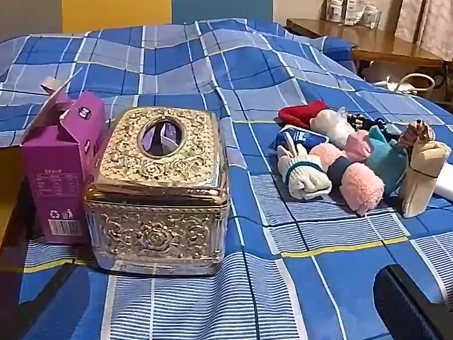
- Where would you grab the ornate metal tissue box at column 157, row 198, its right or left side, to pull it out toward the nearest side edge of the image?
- Left.
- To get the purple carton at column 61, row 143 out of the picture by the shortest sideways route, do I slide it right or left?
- Left.
